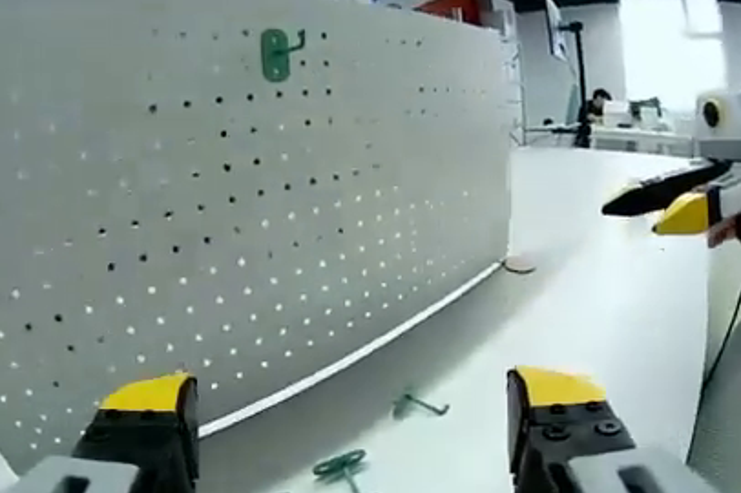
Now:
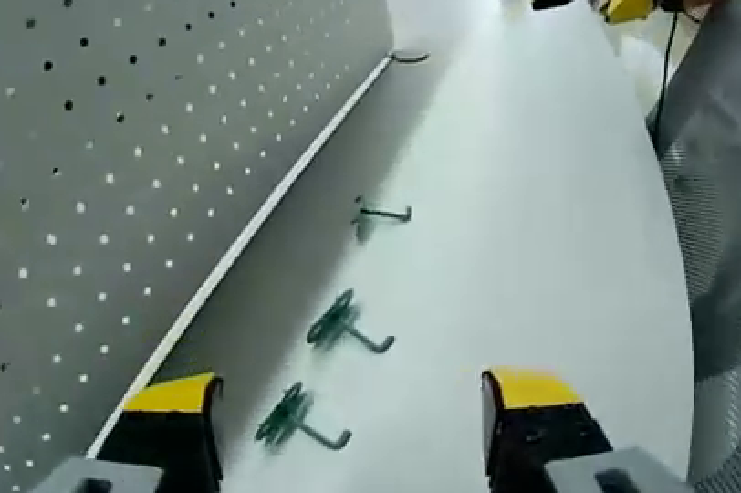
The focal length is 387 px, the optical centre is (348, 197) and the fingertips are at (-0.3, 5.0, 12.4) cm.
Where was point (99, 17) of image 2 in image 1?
[249, 184]
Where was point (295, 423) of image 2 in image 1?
out of view
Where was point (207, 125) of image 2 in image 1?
[310, 288]
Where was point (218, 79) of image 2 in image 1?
[329, 256]
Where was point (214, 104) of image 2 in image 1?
[320, 275]
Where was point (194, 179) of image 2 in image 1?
[284, 325]
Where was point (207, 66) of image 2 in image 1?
[322, 244]
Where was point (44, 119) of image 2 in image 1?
[186, 242]
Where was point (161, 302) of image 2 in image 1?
[220, 399]
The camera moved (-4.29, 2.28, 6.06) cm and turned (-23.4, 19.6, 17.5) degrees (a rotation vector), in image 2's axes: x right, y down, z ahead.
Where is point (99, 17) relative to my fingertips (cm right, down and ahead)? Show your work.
Same point in image 1: (249, 184)
Lens distortion: too large to triangulate
Depth by eye ≈ 16.7 cm
Right of the camera ≈ -14.0 cm
Down from the camera ≈ -10.1 cm
From the fingertips = (right, down, depth) - fingertips = (-14.0, -10.1, 16.7) - (-0.3, 5.0, 12.4) = (-13.7, -15.1, 4.3) cm
Would closing now pinch that exact spot? no
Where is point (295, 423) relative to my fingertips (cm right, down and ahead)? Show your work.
Same point in image 1: out of view, so can't triangulate
Depth by eye ≈ 19.5 cm
Right of the camera ≈ -3.1 cm
Down from the camera ≈ 13.1 cm
From the fingertips = (right, down, depth) - fingertips = (-3.1, 13.1, 19.5) - (-0.3, 5.0, 12.4) = (-2.8, 8.1, 7.1) cm
Would closing now pinch that exact spot? no
